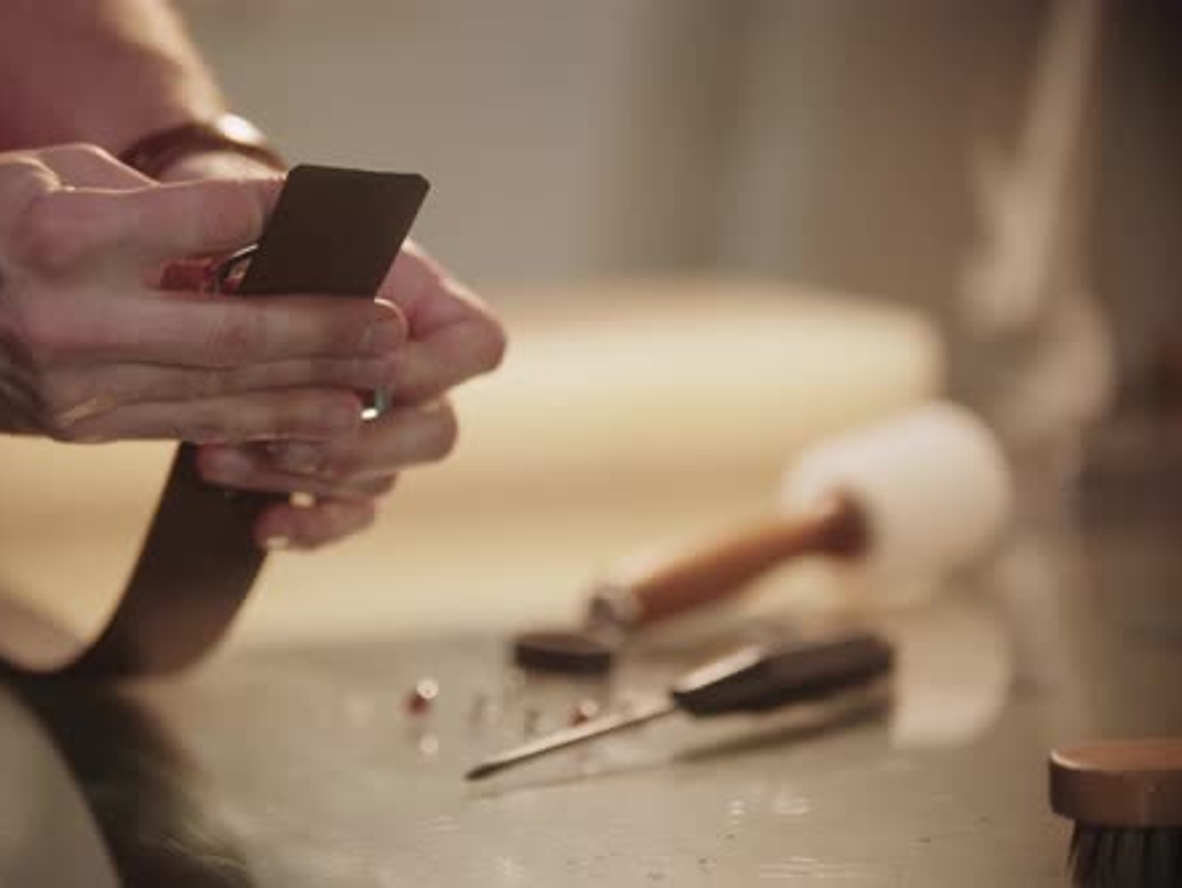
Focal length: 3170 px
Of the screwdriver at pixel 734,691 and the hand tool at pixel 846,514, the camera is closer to the screwdriver.
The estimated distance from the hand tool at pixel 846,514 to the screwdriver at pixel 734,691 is 0.7 ft.
